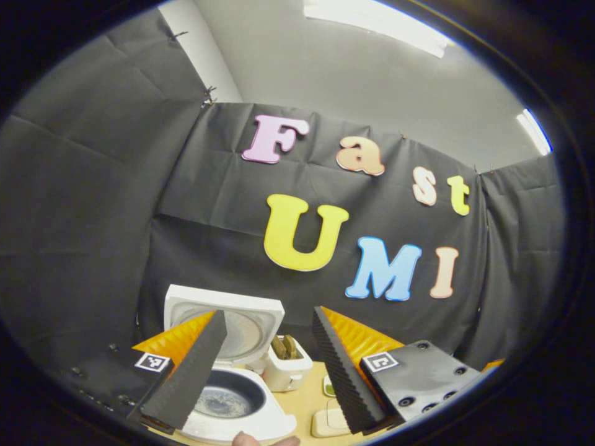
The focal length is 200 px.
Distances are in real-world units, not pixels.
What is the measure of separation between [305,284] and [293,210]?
371 millimetres

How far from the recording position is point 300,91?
2.325m

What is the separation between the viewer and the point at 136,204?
0.650m

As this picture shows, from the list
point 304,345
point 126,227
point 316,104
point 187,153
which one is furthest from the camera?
point 316,104

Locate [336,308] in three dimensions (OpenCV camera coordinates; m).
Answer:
(0.191, 0.436, 0.816)

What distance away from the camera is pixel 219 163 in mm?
909

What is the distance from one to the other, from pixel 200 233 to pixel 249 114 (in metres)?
0.846

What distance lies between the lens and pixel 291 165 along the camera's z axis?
0.952m

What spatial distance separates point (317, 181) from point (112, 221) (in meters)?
0.939

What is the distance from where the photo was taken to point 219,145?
3.085 ft

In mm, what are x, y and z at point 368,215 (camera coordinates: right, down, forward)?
(343, -40, 910)

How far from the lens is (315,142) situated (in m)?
0.997

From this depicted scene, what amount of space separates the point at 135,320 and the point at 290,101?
3.464 m

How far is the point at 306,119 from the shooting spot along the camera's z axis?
1054 mm

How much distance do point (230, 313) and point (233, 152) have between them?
0.881m

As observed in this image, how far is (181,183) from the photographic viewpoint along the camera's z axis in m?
0.850

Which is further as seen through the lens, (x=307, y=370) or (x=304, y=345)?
(x=304, y=345)

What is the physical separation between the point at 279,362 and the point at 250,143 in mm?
1112

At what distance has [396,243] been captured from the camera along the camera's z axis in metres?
0.889

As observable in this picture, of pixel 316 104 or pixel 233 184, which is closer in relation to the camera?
pixel 233 184

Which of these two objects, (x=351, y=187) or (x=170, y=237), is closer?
(x=170, y=237)

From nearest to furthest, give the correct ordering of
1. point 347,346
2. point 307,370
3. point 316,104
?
point 347,346 → point 307,370 → point 316,104

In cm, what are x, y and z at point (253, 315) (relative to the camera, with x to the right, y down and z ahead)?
(-8.8, 22.4, 37.1)
